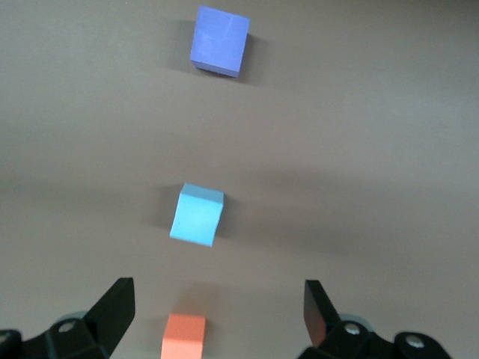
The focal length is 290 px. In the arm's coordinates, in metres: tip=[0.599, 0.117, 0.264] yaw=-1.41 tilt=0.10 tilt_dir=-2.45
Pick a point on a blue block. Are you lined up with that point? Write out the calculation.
Blue block: at (220, 30)
Spot straight below the gripper: (222, 183)
Offset right in the image: about 0.001 m
Offset up in the image: about 0.195 m
Image right, in the arm's axes = (cos(yaw), sin(yaw)) = (cos(-1.41), sin(-1.41)) = (0.160, -0.987)
Image up, in the arm's axes = (-sin(yaw), cos(yaw)) = (0.987, 0.160)
Move = offset right * image right + offset up * image up = 0.001 * (0.160, -0.987) + 0.195 * (0.987, 0.160) = (0.193, 0.030) m
Goal = tip + move = (0.599, 0.117) + (0.193, 0.030) = (0.792, 0.147) m
Length of the move = sqrt(0.193^2 + 0.030^2) = 0.195 m
Lined up (within 0.02 m)? 0.195 >= 0.02, so no
